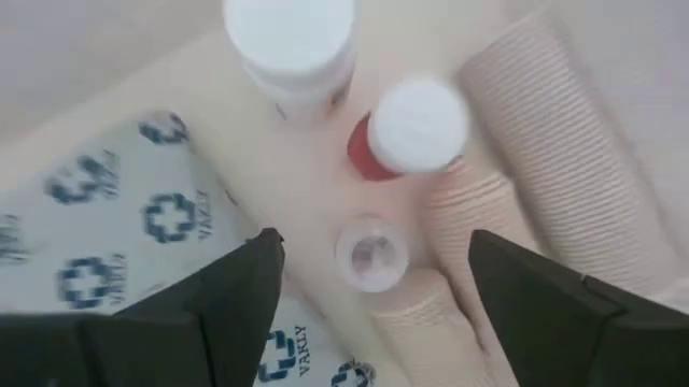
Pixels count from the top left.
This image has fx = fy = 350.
**The red bottle at [413, 128]: lateral and vertical shift needed to align the TCP in millimeters?**
right 13 and up 34

**Along the approach direction, how far is the red bottle at [413, 128] past the fingertips in millimeters? Digits only.**
23

